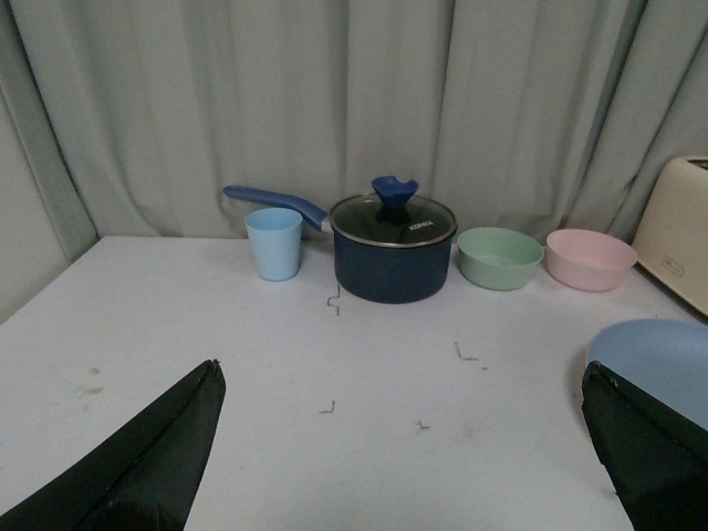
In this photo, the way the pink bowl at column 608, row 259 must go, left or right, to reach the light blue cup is left.
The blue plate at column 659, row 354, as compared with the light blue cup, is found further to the right in the image.
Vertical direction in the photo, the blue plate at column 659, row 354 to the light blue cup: up.
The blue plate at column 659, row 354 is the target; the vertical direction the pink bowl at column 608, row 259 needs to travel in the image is down.
